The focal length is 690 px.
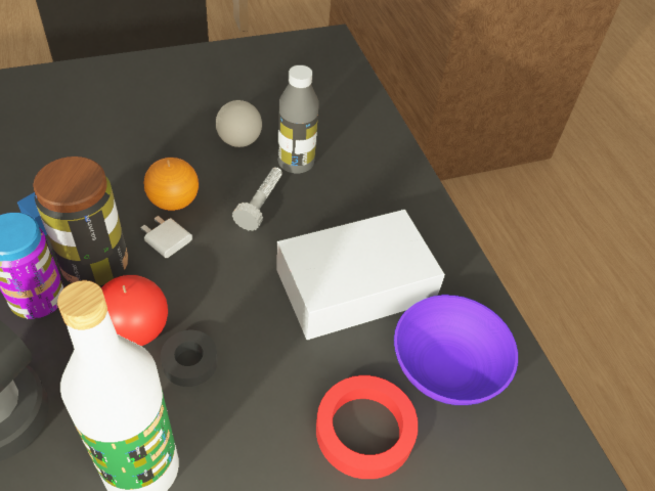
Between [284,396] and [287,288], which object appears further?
[287,288]

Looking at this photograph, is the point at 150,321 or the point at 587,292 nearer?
the point at 150,321

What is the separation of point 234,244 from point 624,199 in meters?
1.584

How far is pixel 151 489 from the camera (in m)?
0.662

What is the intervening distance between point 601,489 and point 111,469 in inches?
19.59

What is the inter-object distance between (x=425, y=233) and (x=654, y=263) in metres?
1.282

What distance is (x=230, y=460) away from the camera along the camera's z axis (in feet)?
2.340

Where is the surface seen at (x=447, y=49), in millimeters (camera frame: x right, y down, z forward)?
(298, -486, 1700)

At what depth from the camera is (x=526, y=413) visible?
0.772 metres

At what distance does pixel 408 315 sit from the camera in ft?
2.607

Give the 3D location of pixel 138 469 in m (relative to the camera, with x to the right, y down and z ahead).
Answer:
(-0.170, 0.201, 0.616)

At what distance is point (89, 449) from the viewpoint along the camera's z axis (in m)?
0.595

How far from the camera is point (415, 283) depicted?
80.7cm

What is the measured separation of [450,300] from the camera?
81.1 cm

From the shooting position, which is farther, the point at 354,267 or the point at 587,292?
the point at 587,292

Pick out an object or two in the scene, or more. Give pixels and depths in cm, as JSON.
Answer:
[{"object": "jar", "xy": [81, 220], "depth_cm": 74.0}, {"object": "plug", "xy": [167, 236], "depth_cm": 87.9}, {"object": "bottle", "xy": [298, 122], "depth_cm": 91.4}]

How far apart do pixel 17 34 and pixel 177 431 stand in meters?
2.127

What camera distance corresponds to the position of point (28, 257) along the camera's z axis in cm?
72.8
